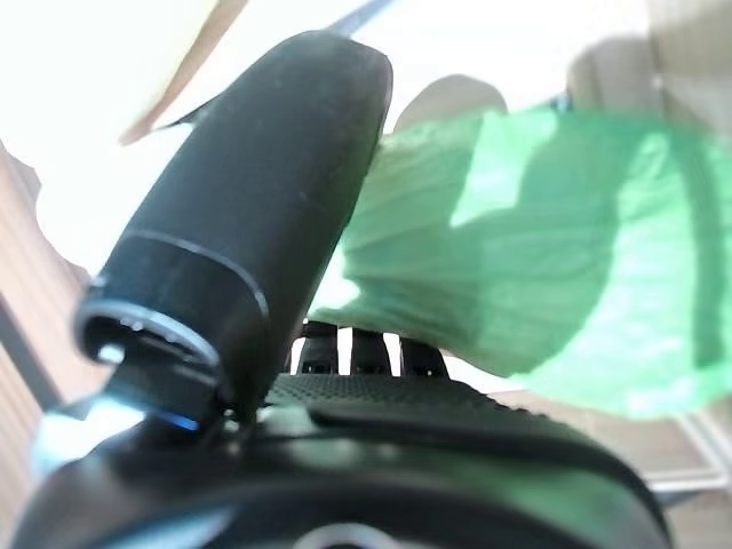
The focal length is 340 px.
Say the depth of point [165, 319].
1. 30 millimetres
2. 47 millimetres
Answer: 2
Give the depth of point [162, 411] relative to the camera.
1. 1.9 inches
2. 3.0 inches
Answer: 1
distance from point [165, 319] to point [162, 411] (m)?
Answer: 0.014 metres
